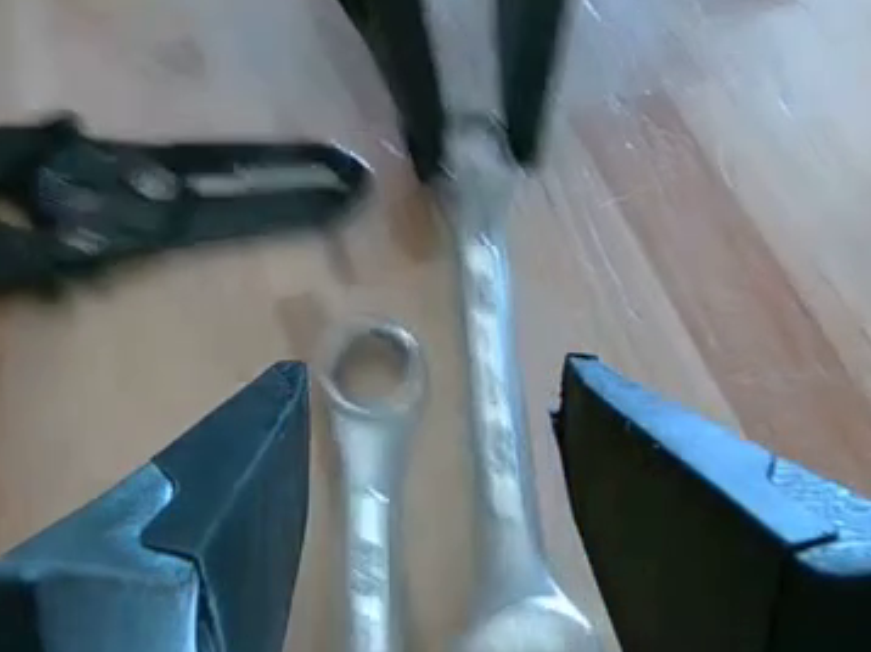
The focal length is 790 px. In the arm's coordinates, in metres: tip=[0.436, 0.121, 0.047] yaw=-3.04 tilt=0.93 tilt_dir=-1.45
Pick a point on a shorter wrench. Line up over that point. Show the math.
Shorter wrench: pixel (368, 422)
Spot straight below the gripper: (428, 505)
Gap right in the picture ≈ -0.011 m
Gap up in the picture ≈ 0.016 m
Picture right, in the arm's axes = (cos(yaw), sin(yaw)) = (cos(-3.04), sin(-3.04)) = (-0.995, -0.101)
Picture up, in the arm's axes = (-sin(yaw), cos(yaw)) = (0.101, -0.995)
Move = gap right × picture right + gap up × picture up = -0.011 × (-0.995, -0.101) + 0.016 × (0.101, -0.995) = (0.013, -0.015) m
New position = tip + move = (0.436, 0.121) + (0.013, -0.015) = (0.449, 0.106) m
Length of the move = √(0.013² + (-0.015)²) = 0.01985 m
Already lined up (within 0.02 m)? 0.01985 < 0.02, so yes
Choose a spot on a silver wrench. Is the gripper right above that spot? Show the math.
Silver wrench: pixel (531, 633)
Spot straight below the gripper: (428, 505)
Gap right in the picture ≈ 0.018 m
Gap up in the picture ≈ -0.024 m
Picture right, in the arm's axes = (cos(yaw), sin(yaw)) = (cos(-3.04), sin(-3.04)) = (-0.995, -0.101)
Picture up, in the arm's axes = (-sin(yaw), cos(yaw)) = (0.101, -0.995)
Move = gap right × picture right + gap up × picture up = 0.018 × (-0.995, -0.101) + (-0.024) × (0.101, -0.995) = (-0.020, 0.022) m
New position = tip + move = (0.436, 0.121) + (-0.020, 0.022) = (0.416, 0.143) m
Length of the move = √((-0.020)² + 0.022²) = 0.030 m
Lined up (within 0.02 m)? 0.030 ≥ 0.02, so no
